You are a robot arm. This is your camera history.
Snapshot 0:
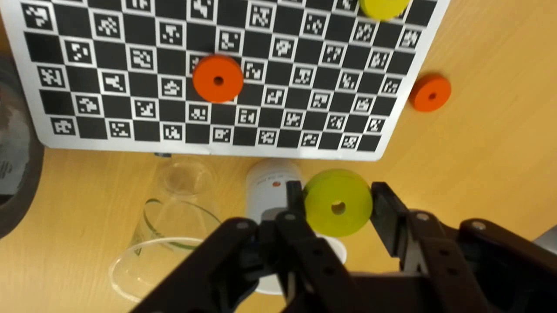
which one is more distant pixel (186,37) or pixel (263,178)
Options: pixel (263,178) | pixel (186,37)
pixel (263,178)
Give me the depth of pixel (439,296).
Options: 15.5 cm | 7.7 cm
7.7 cm
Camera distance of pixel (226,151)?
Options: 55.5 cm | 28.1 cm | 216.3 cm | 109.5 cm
28.1 cm
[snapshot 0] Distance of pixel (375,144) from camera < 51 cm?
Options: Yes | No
Yes
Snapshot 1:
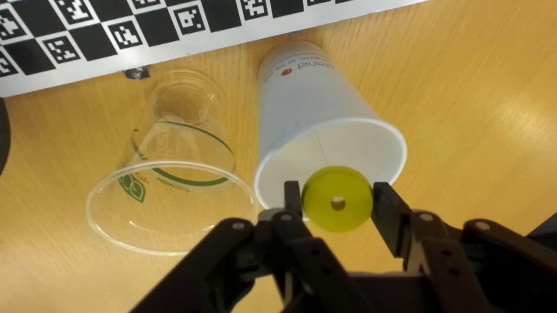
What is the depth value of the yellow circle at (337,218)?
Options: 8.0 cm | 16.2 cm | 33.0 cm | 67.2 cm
16.2 cm
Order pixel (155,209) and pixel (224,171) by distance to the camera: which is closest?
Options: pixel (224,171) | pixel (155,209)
pixel (224,171)
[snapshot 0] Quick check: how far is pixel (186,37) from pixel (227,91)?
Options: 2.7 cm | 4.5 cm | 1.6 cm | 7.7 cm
4.5 cm
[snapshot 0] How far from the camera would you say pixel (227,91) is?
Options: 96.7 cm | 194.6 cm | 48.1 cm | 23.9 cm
23.9 cm
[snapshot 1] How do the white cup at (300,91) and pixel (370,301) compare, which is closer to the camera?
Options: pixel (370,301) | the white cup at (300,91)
pixel (370,301)
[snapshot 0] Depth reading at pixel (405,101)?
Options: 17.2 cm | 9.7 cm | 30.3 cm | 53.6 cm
30.3 cm
